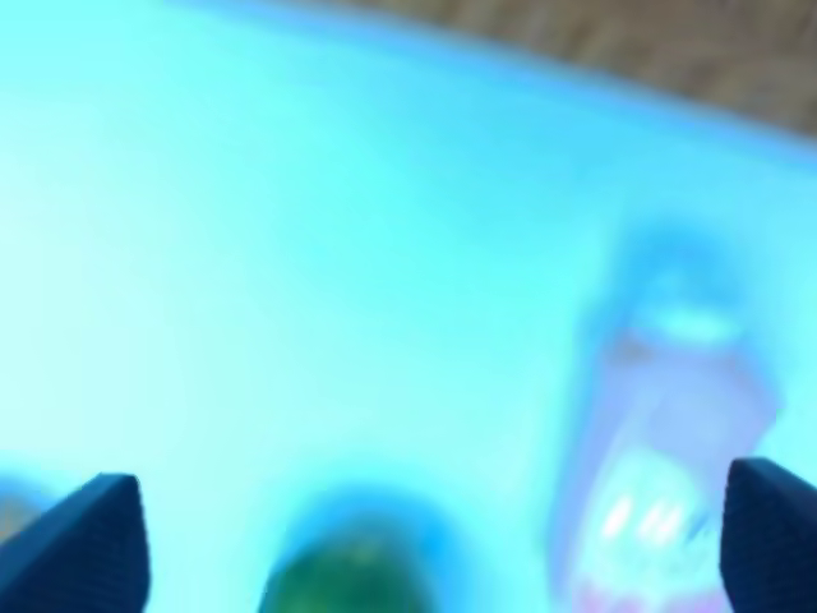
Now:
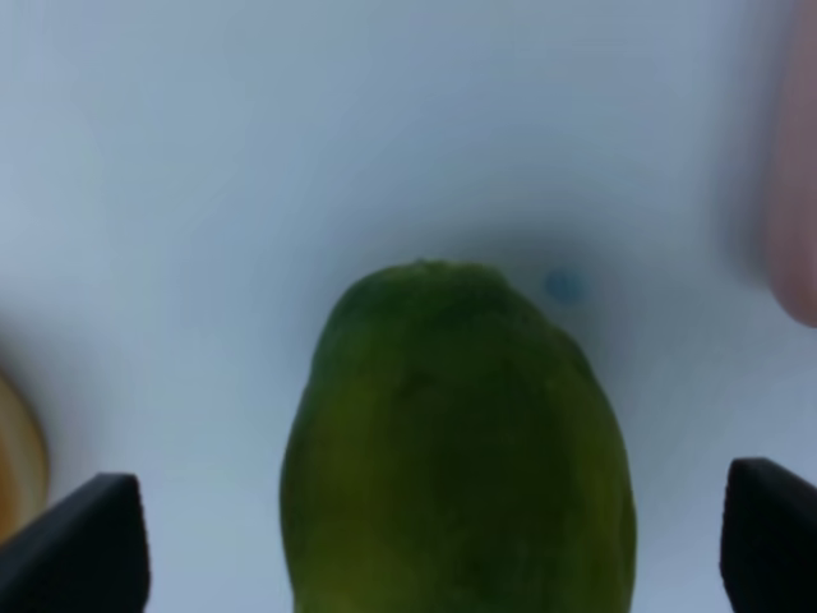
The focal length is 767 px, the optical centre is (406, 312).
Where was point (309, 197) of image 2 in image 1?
[267, 493]
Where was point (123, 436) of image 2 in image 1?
out of view
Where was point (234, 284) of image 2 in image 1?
[207, 537]
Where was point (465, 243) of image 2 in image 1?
[362, 535]
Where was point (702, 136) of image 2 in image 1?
[514, 499]
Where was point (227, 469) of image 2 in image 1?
out of view
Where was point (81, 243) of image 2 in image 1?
hidden
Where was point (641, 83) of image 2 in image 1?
[482, 463]
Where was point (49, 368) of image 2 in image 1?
hidden
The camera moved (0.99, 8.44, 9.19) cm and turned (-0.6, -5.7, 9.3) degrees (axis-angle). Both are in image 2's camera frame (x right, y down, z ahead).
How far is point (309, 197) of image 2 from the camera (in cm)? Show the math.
In image 1: (267, 493)
Lens distortion: small
With the camera's turn undone = (267, 493) rotated by (0.6, 5.7, -9.3) degrees = (374, 496)
Shift in y = 496 − 197 = 299 px
Pixels from centre = 496 − 312 = 184 px
Depth = (focal length × move down − pixels from centre × move ahead) ÷ shift = (767 × 8.44 − 184 × 9.19) ÷ 299 = (6473.48 − 1690.96) ÷ 299 = 4782.52 ÷ 299 = 16.0 cm
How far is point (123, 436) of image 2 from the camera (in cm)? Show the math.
In image 1: out of view, so can't triangulate
Depth ≈ 17.6 cm
